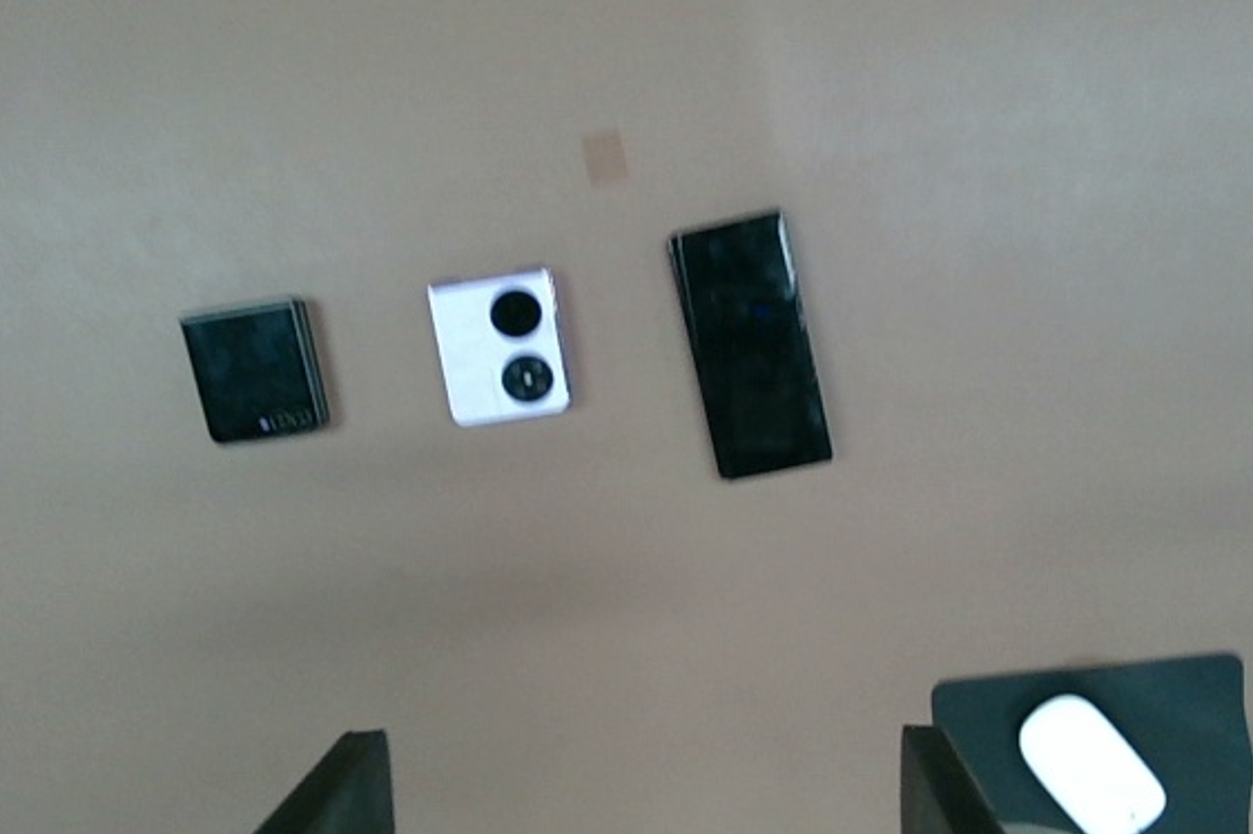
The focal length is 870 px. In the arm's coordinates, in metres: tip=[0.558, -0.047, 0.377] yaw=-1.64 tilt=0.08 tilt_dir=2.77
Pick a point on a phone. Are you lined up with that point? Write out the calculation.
Phone: pixel (734, 273)
Going straight down, the gripper lands at: (702, 419)
Error right in the picture ~ 0.022 m
Error up in the picture ~ 0.089 m
Picture right, in the arm's axes = (cos(yaw), sin(yaw)) = (cos(-1.64), sin(-1.64)) = (-0.069, -0.998)
Picture up, in the arm's axes = (-sin(yaw), cos(yaw)) = (0.998, -0.069)
Move = error right * picture right + error up * picture up = 0.022 * (-0.069, -0.998) + 0.089 * (0.998, -0.069) = (0.087, -0.028) m
New position = tip + move = (0.558, -0.047) + (0.087, -0.028) = (0.645, -0.075) m
Length of the move = sqrt(0.087**2 + (-0.028)**2) = 0.091 m
Lined up (within 0.02 m)? 0.091 >= 0.02, so no
